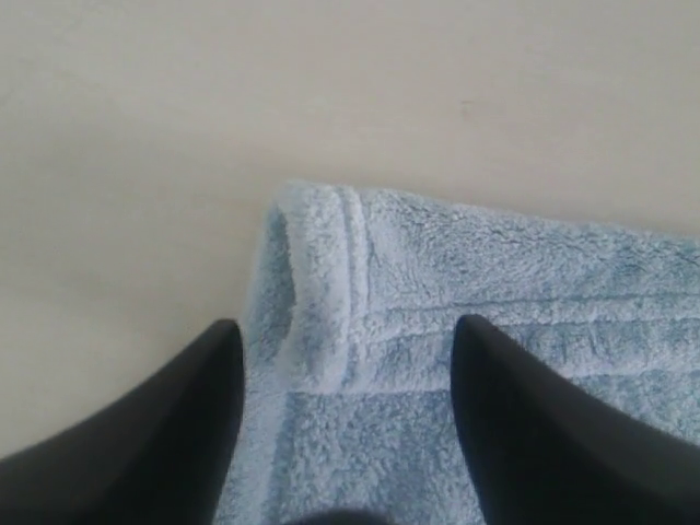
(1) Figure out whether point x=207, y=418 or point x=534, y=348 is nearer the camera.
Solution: point x=207, y=418
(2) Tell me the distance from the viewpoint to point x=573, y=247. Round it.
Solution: 18 centimeters
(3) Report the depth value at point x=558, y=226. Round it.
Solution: 18 centimeters
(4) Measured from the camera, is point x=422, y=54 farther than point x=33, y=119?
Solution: yes
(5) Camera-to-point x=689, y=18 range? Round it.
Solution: 22 centimeters
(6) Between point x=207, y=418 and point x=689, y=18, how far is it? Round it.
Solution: 24 centimeters
